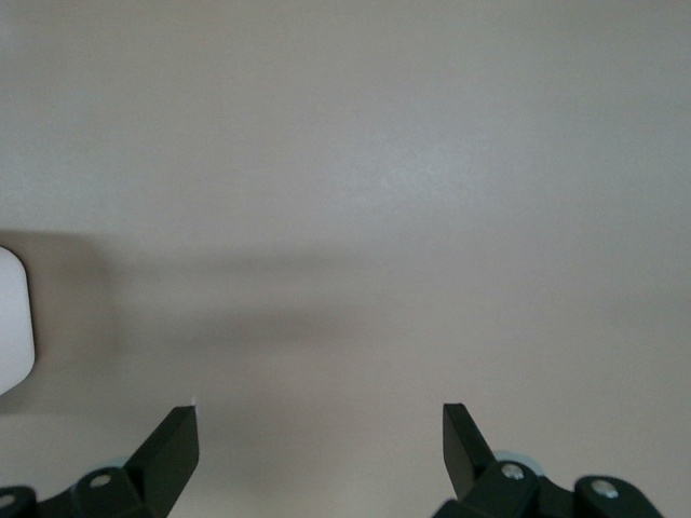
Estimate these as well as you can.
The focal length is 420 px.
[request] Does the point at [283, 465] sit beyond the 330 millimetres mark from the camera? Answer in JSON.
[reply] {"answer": true}
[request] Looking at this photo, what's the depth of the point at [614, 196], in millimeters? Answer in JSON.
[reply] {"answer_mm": 546}
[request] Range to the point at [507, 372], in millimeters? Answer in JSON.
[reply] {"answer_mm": 579}
